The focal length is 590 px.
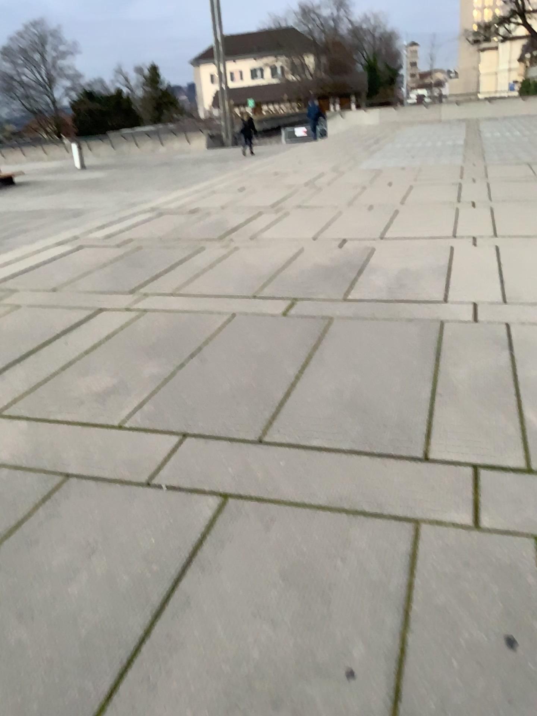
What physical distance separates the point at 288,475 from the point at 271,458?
0.15 meters

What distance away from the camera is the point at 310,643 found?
1.72 metres

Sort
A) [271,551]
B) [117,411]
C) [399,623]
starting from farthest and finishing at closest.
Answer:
[117,411]
[271,551]
[399,623]

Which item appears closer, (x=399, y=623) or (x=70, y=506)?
(x=399, y=623)

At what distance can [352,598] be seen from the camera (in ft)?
6.10

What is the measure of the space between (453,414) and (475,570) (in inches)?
41.2

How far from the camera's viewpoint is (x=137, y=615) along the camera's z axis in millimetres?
1867

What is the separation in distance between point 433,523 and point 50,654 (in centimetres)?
134

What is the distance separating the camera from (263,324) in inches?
168

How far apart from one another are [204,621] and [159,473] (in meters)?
0.88

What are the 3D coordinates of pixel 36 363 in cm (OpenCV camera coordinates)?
(-152, 9, 391)

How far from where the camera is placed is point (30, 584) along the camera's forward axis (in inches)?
79.9

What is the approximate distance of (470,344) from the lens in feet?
12.0

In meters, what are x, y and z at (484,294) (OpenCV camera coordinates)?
(1.65, -0.43, 4.52)

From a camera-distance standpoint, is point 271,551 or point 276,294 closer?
point 271,551

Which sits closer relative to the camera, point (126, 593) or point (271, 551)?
point (126, 593)

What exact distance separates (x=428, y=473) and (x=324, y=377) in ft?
3.45

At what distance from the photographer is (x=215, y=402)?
3180mm

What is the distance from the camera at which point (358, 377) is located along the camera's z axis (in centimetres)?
334

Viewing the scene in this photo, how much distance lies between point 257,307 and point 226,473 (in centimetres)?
222

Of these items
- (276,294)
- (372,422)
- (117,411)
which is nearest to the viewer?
(372,422)

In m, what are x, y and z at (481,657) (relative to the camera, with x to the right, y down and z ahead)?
(0.59, 0.85, 1.64)

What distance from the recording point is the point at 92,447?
2.85m
